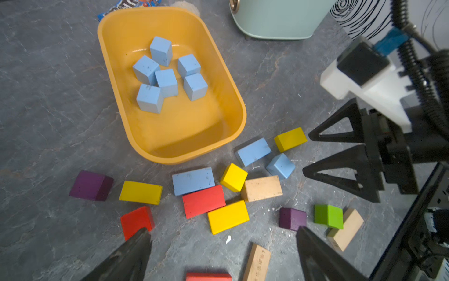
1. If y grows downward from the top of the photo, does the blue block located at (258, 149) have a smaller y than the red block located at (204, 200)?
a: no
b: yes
b
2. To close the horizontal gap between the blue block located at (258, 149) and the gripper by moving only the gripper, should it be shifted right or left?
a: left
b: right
b
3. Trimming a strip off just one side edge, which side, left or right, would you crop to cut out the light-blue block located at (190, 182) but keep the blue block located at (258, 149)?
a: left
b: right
a
